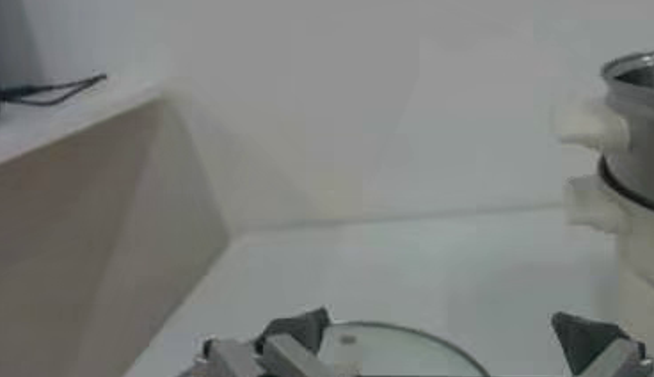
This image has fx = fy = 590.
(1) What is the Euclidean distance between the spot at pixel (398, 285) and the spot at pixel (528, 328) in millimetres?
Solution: 152mm.
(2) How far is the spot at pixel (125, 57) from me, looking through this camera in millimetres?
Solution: 768mm.
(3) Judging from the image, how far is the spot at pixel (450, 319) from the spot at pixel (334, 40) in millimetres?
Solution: 363mm.
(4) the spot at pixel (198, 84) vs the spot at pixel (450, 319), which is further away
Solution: The spot at pixel (198, 84).
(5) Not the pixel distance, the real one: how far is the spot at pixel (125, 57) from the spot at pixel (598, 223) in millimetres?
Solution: 610mm.
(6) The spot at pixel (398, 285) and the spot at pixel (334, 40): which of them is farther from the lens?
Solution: The spot at pixel (334, 40).
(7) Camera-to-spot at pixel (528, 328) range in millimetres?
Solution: 495mm.
